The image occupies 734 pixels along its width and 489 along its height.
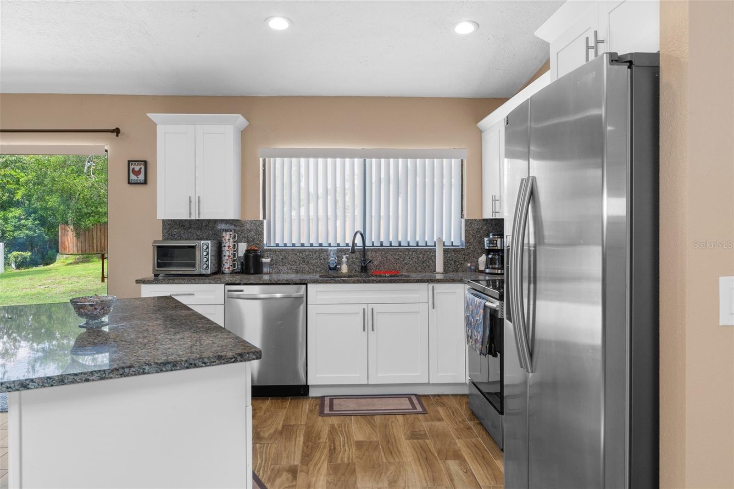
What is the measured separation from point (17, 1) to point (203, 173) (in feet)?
5.26

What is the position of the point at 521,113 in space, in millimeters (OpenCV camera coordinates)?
(582, -492, 1719)

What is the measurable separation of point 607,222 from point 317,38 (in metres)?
2.52

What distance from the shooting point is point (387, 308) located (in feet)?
11.9

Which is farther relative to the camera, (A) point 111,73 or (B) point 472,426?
(A) point 111,73

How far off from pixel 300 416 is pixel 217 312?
3.43 feet

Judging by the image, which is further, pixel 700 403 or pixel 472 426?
pixel 472 426

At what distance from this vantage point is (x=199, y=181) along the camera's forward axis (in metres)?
3.88

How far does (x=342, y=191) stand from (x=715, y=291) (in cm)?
339

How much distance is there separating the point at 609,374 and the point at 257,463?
202 centimetres

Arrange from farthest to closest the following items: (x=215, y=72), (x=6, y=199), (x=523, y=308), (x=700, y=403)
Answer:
(x=6, y=199), (x=215, y=72), (x=523, y=308), (x=700, y=403)

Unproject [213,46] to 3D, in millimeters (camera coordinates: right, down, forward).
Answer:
(-1079, -1395, 3207)

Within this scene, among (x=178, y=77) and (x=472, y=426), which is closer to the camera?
(x=472, y=426)

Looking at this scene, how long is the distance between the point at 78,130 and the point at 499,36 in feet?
12.0

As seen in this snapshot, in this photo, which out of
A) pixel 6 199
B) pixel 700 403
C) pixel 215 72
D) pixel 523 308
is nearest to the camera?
pixel 700 403

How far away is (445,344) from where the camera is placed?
3648 mm

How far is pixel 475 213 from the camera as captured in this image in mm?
4293

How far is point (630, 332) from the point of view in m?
1.24

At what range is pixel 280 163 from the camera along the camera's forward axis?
14.0ft

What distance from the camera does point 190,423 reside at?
1327 millimetres

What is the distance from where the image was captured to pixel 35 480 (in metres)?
1.17

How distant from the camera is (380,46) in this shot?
3.22 meters

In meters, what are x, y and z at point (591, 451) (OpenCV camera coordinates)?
(0.63, 0.58, 1.29)
